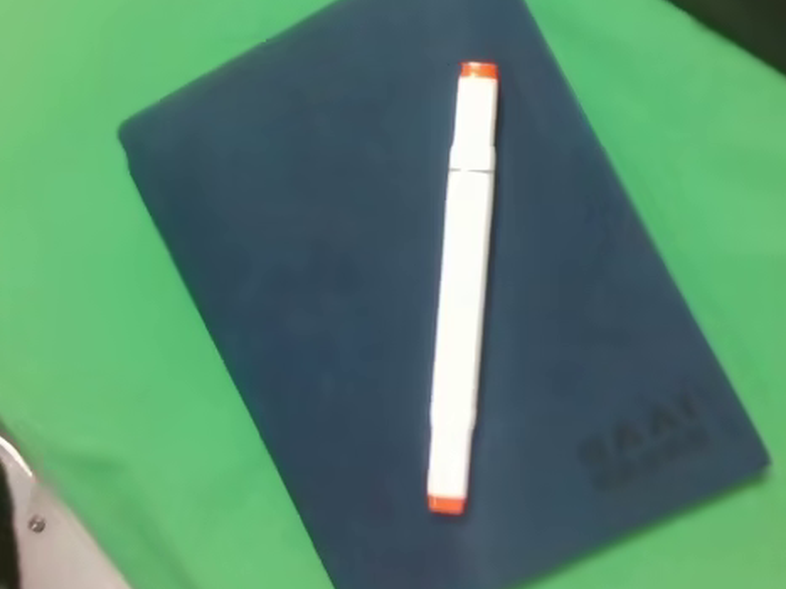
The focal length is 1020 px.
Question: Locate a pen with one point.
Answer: <463, 286>

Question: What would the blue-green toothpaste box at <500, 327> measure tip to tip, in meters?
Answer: There isn't a blue-green toothpaste box in this view.

